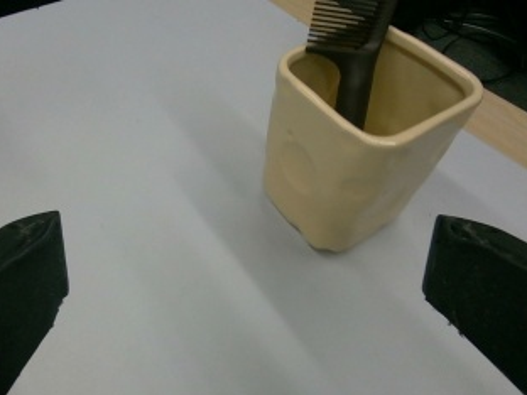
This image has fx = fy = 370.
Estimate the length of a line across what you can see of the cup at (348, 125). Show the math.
Real span ≈ 12.8 cm
Edges: (283, 215), (413, 37)
Apparent span = √((413 - 283)² + (215 - 37)²) = 220 px
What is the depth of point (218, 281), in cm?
24.0
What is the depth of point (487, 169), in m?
0.286
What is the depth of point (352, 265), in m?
0.243
